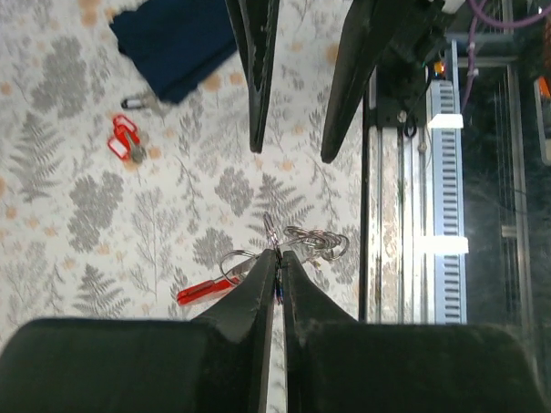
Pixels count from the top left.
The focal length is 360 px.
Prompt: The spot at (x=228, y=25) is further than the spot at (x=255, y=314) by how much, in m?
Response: 0.483

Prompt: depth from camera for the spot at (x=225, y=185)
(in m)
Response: 0.532

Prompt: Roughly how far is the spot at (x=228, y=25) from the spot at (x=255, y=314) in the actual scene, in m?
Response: 0.579

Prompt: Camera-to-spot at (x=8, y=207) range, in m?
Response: 0.570

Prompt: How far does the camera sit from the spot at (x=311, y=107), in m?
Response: 0.539

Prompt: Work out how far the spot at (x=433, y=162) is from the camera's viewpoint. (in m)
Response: 0.501

